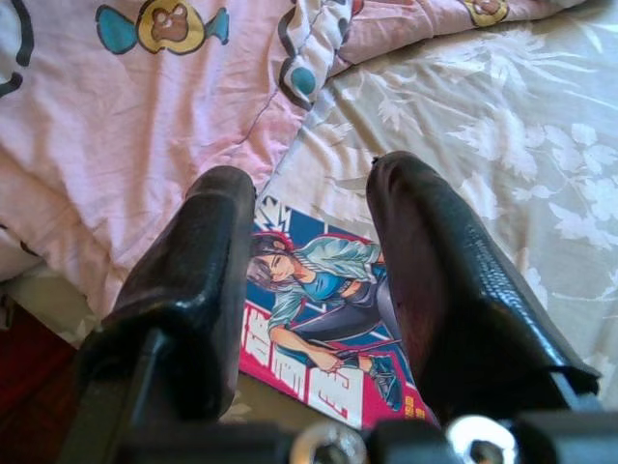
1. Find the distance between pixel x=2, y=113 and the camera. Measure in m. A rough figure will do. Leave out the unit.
0.36
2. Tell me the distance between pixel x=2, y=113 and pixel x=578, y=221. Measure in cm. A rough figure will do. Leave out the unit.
57
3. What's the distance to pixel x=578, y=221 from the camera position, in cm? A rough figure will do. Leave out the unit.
38
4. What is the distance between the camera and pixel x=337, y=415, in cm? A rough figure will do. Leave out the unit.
30
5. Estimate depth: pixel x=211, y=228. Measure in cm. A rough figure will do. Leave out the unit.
7
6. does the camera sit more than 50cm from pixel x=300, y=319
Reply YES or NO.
NO
